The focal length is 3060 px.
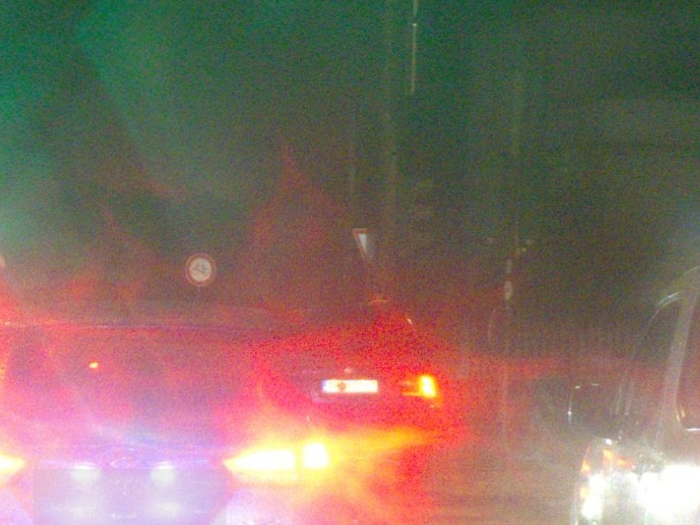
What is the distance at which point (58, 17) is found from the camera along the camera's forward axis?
186ft

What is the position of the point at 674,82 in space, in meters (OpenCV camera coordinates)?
(6.65, -3.65, 62.64)

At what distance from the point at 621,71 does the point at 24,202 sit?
14.7 meters

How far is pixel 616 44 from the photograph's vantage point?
205ft

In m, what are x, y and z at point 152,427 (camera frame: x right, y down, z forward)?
(-0.66, 0.55, 10.20)

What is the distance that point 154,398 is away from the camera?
403 inches

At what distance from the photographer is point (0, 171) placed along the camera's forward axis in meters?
68.9

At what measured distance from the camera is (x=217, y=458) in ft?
33.6

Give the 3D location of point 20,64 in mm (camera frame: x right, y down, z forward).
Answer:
(-5967, -3554, 55373)

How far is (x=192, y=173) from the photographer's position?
55649 millimetres

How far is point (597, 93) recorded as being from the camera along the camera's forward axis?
62403 millimetres

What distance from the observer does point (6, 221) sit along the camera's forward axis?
69.0 meters

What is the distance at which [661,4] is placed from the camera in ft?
204

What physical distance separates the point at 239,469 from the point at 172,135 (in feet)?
149

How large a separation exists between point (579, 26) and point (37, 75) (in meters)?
13.3
